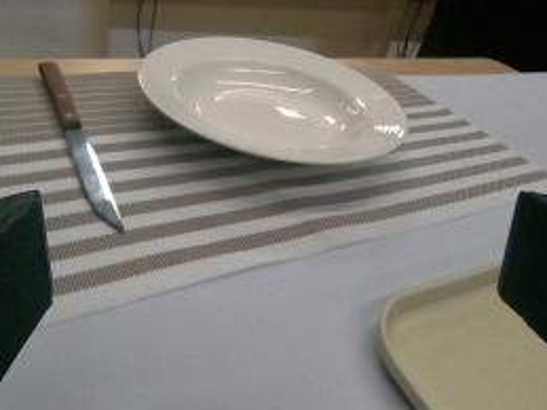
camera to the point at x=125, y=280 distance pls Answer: I'd say 22.3 cm.
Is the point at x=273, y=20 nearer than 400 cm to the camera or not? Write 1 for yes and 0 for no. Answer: 1
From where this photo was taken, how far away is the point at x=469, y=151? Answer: Roughly 43.2 cm from the viewpoint.
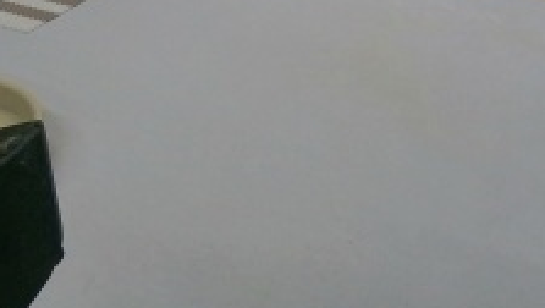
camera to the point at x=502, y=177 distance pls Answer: I'd say 20.5 cm.
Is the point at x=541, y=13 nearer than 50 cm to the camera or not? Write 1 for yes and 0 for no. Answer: 1
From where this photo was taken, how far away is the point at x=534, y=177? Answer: Roughly 20.6 cm from the viewpoint.
